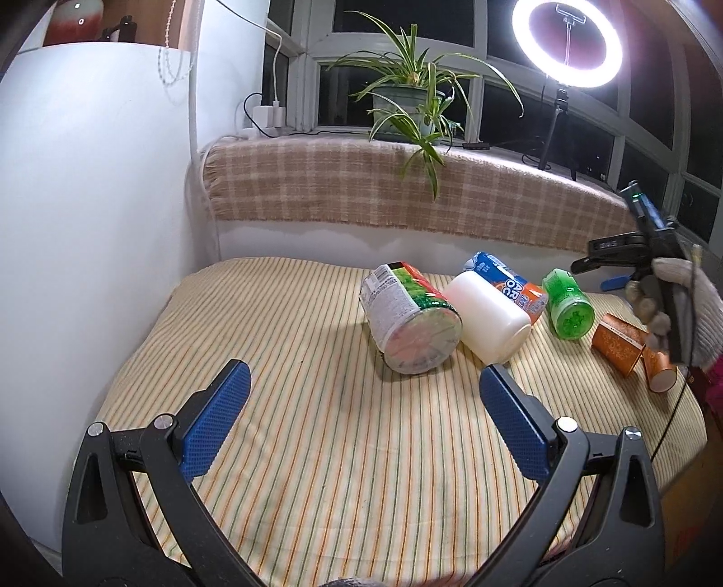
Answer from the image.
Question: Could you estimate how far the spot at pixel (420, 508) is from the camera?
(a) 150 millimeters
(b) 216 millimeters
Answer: a

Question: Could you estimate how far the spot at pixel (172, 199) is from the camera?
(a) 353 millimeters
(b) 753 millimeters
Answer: a

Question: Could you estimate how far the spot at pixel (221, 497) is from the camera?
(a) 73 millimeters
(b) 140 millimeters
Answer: b

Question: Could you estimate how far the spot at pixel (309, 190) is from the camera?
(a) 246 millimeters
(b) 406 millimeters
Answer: b

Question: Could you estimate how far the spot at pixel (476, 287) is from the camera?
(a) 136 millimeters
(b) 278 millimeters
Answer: b

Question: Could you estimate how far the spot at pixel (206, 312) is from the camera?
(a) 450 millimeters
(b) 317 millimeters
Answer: b

